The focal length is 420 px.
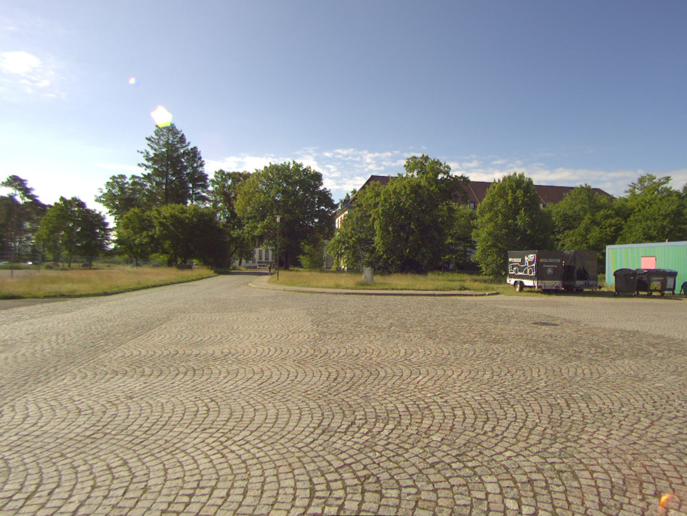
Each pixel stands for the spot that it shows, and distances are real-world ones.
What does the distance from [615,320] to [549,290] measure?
41.6 feet

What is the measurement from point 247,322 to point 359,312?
139 inches

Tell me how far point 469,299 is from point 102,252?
68.6 m

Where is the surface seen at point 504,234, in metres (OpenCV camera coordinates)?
(20.17, -2.76, 52.21)

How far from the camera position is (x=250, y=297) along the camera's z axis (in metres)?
17.8

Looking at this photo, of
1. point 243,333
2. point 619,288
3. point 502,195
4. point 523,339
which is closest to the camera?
point 523,339

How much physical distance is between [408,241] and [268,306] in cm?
2619

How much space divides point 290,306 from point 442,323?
561 centimetres

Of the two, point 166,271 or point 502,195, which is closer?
point 166,271

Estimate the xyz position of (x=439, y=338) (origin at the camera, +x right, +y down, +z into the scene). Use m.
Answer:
(1.94, 1.56, 8.48)

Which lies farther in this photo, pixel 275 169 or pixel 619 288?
pixel 275 169

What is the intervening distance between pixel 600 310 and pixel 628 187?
77.5 meters

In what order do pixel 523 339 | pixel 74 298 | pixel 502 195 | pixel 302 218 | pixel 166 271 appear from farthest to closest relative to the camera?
pixel 302 218 > pixel 502 195 > pixel 166 271 > pixel 74 298 > pixel 523 339

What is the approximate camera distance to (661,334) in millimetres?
8942

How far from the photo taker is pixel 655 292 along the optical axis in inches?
882

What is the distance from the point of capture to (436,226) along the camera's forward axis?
1653 inches

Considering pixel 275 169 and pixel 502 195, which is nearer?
pixel 502 195

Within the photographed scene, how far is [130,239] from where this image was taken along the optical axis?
72778 millimetres

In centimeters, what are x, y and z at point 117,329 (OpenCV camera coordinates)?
(-485, 147, 930)

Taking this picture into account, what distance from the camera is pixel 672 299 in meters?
18.7

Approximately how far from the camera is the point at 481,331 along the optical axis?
928 cm

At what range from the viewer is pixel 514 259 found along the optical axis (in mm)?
24606

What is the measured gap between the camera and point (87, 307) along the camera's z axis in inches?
557
